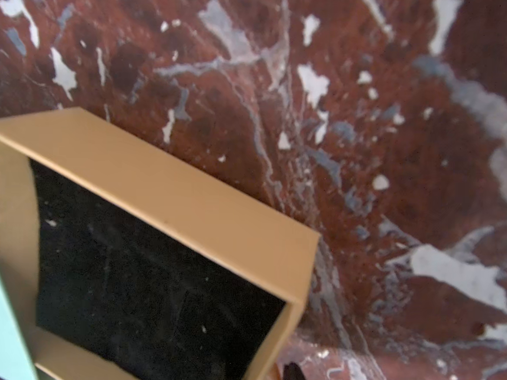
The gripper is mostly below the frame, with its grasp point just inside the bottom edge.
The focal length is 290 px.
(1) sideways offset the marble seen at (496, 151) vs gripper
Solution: Right by 5.4 cm
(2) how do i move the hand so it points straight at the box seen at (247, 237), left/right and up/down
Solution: Left by 0.2 cm, then up by 4.9 cm
